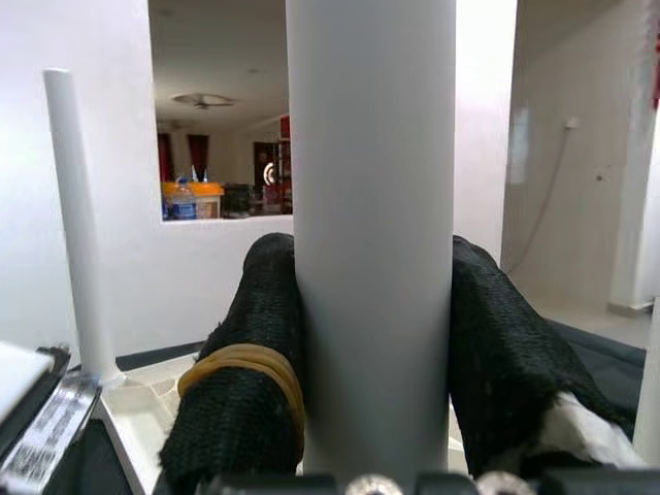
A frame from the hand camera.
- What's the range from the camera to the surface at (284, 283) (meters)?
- ~0.076 m
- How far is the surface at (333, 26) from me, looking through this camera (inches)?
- ~2.6 in
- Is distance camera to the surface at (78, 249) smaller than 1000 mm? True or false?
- true
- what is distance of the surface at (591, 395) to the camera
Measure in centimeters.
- ~6.4 cm
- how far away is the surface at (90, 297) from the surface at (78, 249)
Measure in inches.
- ~2.3 in
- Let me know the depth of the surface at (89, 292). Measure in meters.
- ~0.489 m
